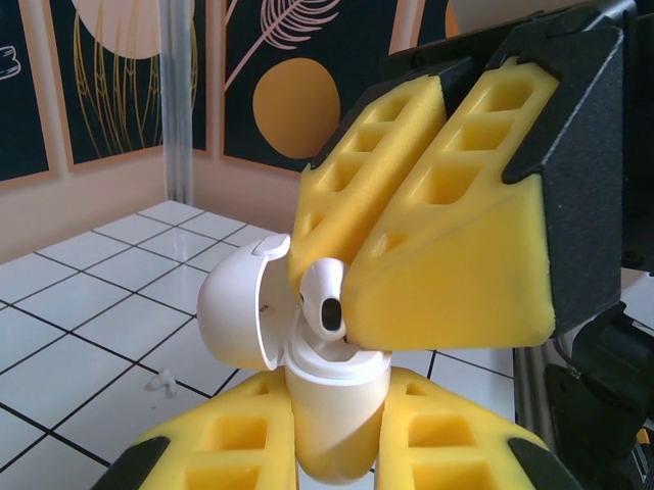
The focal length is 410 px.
**Question:** Could you estimate how far the earbud seen at (325, 296) is from the camera? Use m.
**Answer:** 0.072 m

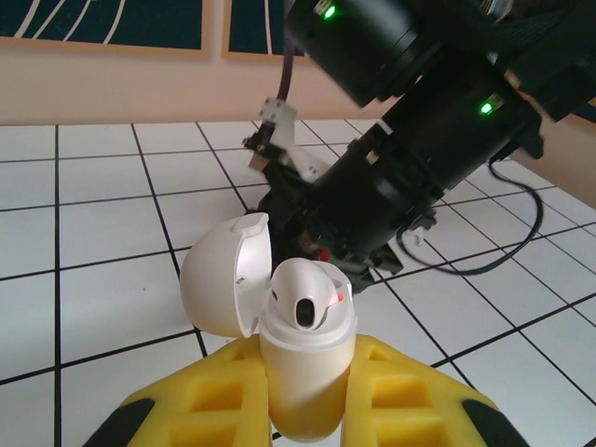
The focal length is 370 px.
**Question:** Could you estimate how far the white charging case seen at (305, 340) is from the camera? Use m.
**Answer:** 0.070 m

